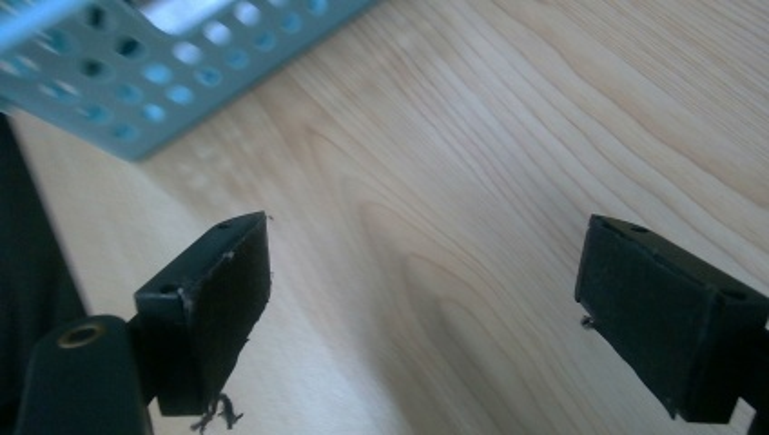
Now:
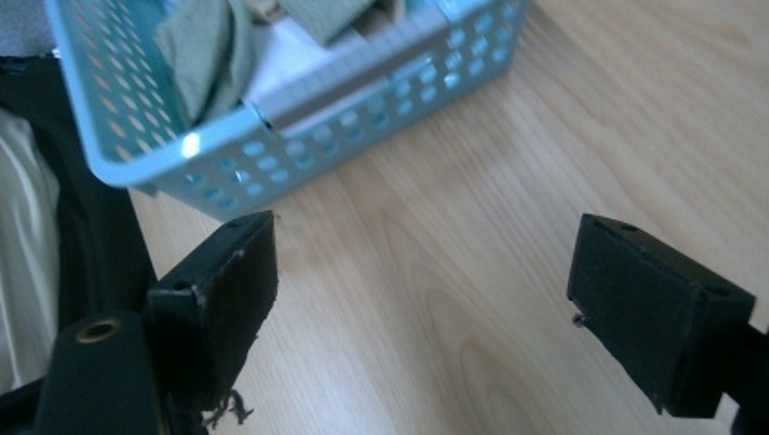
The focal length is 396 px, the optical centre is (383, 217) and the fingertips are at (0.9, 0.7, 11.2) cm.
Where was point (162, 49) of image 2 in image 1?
out of view
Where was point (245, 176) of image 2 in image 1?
[131, 91]
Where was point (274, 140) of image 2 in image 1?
[155, 35]
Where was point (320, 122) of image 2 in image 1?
[207, 14]
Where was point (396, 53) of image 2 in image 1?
out of view
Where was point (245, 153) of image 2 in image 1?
[117, 52]
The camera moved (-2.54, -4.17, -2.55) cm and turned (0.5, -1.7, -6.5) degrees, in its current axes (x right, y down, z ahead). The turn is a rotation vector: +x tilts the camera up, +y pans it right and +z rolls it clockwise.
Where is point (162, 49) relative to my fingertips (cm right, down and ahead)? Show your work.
Same point in image 1: out of view, so can't triangulate
Depth by eye: about 23.9 cm
Right of the camera: about -13.5 cm
Down from the camera: about -10.2 cm
Offset = (right, down, depth) - fingertips = (-13.5, -10.2, 23.9) - (0.9, 0.7, 11.2) = (-14.4, -10.9, 12.7) cm
Between the fingers? no
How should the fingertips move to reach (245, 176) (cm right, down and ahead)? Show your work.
Same point in image 1: (131, 91)
Lens distortion: small
With the camera's turn undone = (131, 91) rotated by (-0.5, 1.7, 6.5) degrees = (163, 71)
Shift in y = 71 - 176 = -105 px
Pixels from centre = 71 - 217 = -146 px
Depth = (focal length * move down - pixels from centre * move ahead) / shift = (396 * (-4.17) - (-146) * (-2.55)) / (-105) = (-1651.32 - 372.3) / (-105) = -2023.62 / (-105) = 19.3 cm
Right of the camera = (x - centre x) * depth / focal length = (245 - 383) * 19.3 / 396 = -6.7 cm
Down from the camera = (y - centre y) * depth / focal length = (176 - 217) * 19.3 / 396 = -2.0 cm
Offset = (right, down, depth) - fingertips = (-6.7, -2.0, 19.3) - (0.9, 0.7, 11.2) = (-7.6, -2.7, 8.1) cm
Between the fingers? no
